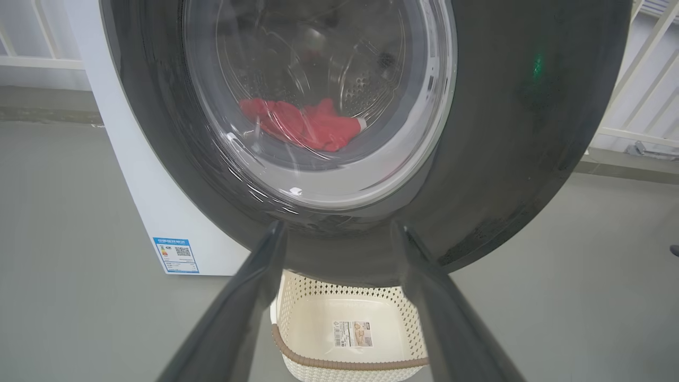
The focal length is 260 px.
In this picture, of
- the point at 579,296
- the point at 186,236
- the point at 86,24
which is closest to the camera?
the point at 86,24

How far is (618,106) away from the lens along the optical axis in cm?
128.5

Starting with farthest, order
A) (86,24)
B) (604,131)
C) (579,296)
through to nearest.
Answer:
(604,131)
(579,296)
(86,24)

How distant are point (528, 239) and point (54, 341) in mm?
1197

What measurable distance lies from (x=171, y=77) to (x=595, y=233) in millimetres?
1329

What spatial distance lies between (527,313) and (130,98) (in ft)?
2.85

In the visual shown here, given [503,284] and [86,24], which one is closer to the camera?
[86,24]

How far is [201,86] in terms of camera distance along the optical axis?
0.35 meters

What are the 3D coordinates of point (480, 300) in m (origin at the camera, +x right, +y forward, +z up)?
(0.345, 0.619, -0.274)

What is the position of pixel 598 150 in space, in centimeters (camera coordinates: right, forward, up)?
(149.4, 142.3, 20.4)

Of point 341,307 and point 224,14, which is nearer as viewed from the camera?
point 224,14

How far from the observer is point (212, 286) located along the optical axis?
559mm

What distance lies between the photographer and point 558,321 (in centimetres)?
59.6

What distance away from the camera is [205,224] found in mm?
479

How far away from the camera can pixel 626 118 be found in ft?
4.37

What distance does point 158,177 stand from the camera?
1.355ft

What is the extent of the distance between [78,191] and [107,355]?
54.7cm

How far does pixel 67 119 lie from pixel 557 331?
1.72m

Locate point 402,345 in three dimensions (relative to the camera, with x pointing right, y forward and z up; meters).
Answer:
(0.129, 0.504, -0.311)

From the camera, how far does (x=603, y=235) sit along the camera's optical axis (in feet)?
2.95

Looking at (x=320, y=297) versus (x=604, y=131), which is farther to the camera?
(x=604, y=131)

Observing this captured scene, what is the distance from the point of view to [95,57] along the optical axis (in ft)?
1.00

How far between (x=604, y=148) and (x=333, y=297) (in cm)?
187.7
